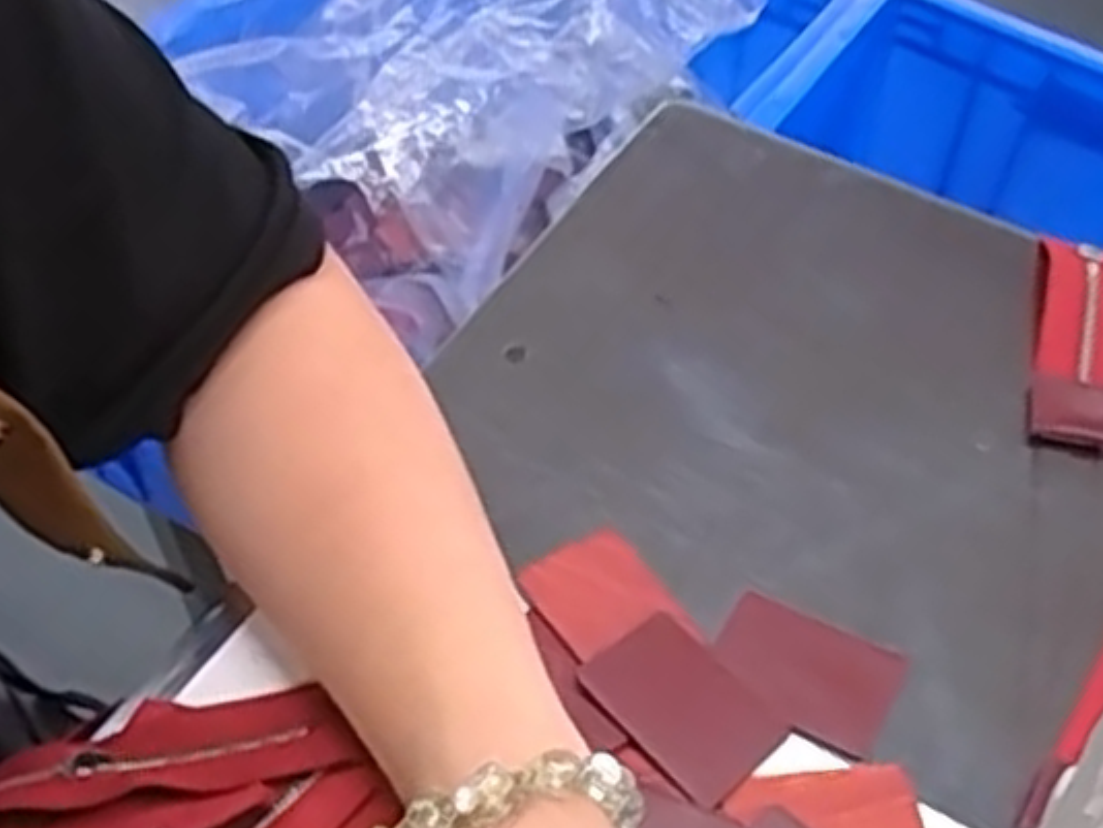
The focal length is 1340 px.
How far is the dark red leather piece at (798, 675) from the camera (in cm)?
37.9
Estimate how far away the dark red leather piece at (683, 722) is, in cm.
36.8
